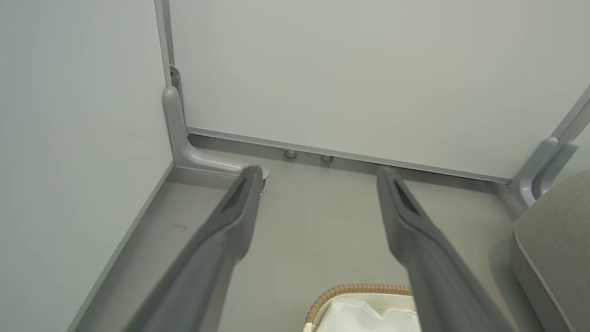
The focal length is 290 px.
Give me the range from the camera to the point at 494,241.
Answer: 71.6 cm
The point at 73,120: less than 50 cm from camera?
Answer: yes
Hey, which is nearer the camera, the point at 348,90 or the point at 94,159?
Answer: the point at 94,159
